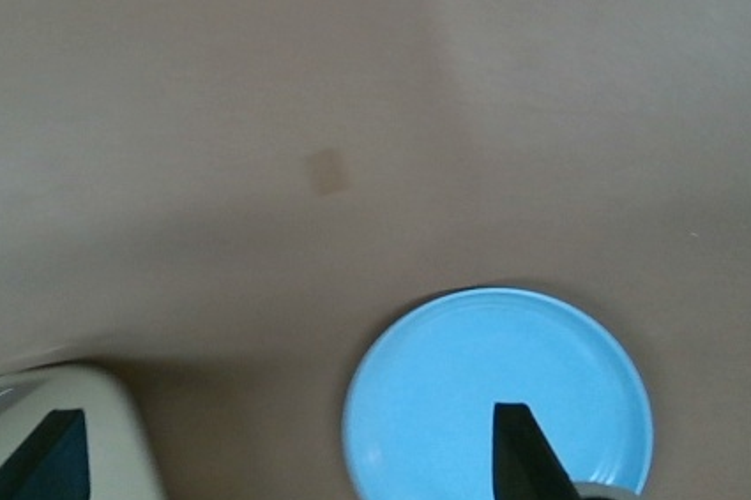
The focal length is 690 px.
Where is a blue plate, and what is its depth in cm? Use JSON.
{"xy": [479, 348], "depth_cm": 46.2}
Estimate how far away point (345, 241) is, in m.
0.474
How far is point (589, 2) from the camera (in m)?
0.449
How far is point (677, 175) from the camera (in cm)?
45.1
